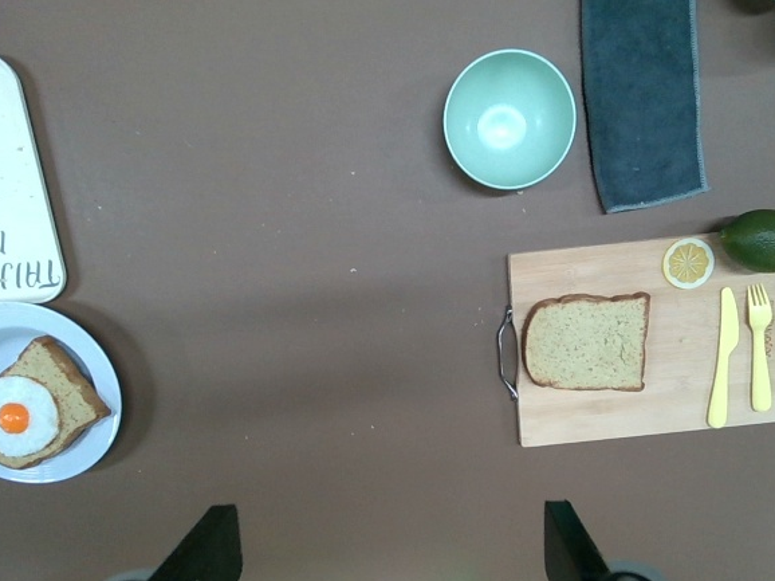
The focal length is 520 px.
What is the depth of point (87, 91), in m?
0.560
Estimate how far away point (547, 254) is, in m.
0.589
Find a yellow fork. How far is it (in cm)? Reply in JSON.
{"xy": [760, 313], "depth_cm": 59.8}
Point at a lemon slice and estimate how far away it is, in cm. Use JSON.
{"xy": [688, 259], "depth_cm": 58.9}
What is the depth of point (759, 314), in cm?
59.8
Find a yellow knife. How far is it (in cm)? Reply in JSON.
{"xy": [718, 407], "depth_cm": 62.6}
